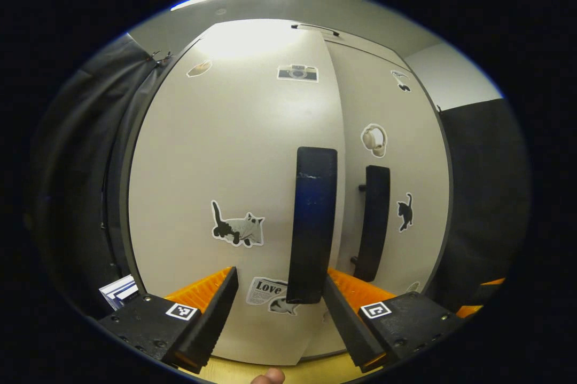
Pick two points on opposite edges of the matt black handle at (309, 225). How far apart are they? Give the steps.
Physical size ≈ 2.8 cm
Endpoints: (293, 224), (333, 227)
Apparent size = √((333 - 293)² + (227 - 224)²) = 40 px
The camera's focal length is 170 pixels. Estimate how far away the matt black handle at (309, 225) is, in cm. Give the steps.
Distance = focal length × physical size / apparent size = 170 × 2.8 / 40 = 11.9 cm
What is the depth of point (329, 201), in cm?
11.3
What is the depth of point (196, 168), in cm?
14.8
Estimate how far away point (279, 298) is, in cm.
14.2
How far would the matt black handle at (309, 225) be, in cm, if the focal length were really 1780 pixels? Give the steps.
Distance = focal length × physical size / apparent size = 1780 × 2.8 / 40 = 124.6 cm
